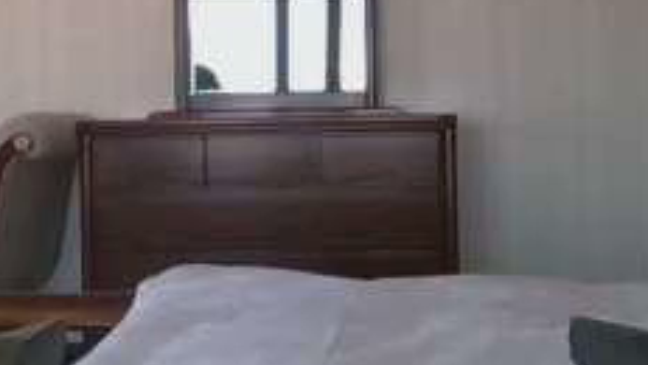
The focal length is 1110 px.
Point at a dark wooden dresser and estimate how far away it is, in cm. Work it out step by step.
Pixel: (346, 192)
Edge pixels: (83, 204), (455, 188)
Size in the image = sqrt((455 - 83)**2 + (204 - 188)**2) = 372 px
Real size ~ 112.9 cm
Depth = focal length * real size / size in the image = 1110 * 112.9 / 372 = 336.9 cm
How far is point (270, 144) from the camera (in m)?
3.334
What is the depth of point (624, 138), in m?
3.664
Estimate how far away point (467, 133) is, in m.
3.722
